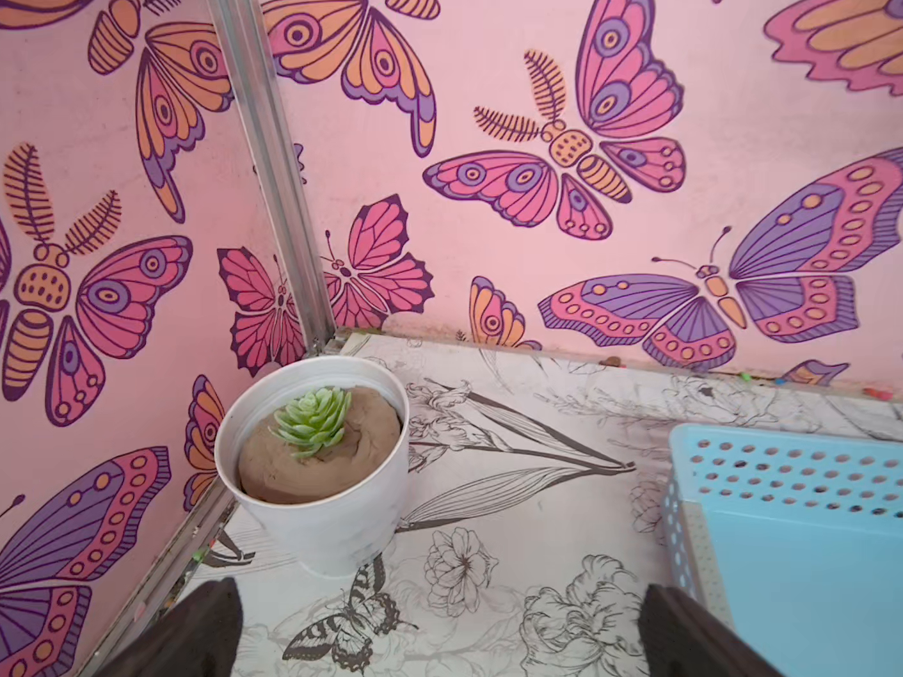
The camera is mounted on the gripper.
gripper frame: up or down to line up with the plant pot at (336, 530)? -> down
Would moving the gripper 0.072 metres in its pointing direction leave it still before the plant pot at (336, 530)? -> yep
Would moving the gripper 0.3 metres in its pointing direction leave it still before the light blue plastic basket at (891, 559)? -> nope
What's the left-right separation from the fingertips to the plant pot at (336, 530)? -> left: 0.065 metres
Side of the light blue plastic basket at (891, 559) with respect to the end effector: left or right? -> right
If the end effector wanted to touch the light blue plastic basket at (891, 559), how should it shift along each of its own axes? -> right: 0.326 metres, down: 0.170 metres, forward: 0.155 metres
